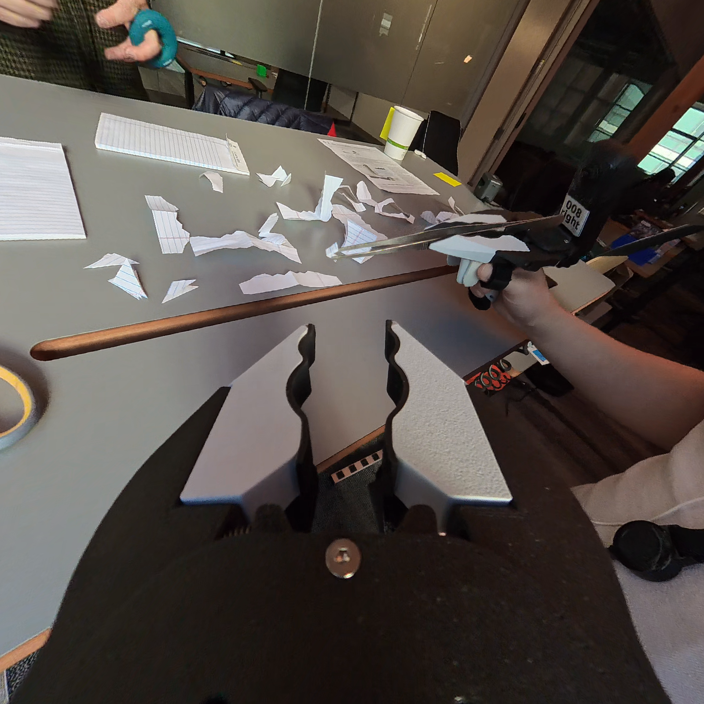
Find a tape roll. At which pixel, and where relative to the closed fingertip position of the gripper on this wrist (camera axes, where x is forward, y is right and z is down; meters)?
(15, 407), offset (0.030, -0.207, 0.049)

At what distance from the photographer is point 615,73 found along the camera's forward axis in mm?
3990

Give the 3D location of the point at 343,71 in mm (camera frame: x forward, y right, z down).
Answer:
(2094, -61, -1990)

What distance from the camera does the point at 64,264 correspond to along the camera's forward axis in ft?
0.865

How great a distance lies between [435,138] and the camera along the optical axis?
191.1 cm

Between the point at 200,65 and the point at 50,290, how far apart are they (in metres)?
3.091

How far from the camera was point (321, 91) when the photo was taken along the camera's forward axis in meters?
2.212

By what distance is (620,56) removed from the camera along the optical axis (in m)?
3.809

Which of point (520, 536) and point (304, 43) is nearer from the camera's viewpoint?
point (520, 536)

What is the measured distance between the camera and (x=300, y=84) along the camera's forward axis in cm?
209.3

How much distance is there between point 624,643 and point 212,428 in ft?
0.292

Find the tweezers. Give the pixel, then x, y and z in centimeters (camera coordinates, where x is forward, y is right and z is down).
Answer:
[400, 241], at (30.6, 5.1, -11.4)

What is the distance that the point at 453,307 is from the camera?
0.431 m

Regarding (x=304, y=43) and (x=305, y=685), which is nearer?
(x=305, y=685)

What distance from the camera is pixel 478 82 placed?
283.8 centimetres

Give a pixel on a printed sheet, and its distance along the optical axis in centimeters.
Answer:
(377, 167), 77.1 centimeters

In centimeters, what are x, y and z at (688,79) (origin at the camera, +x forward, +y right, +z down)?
(252.9, 287.8, -233.4)

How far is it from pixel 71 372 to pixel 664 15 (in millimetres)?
6729

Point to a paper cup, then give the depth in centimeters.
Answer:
[402,133], 83.2 centimeters

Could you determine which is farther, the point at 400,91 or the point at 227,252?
the point at 400,91

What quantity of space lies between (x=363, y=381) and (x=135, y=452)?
0.598ft

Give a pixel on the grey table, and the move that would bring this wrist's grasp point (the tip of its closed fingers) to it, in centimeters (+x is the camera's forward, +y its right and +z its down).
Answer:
(114,419), offset (4.4, -15.7, 5.9)
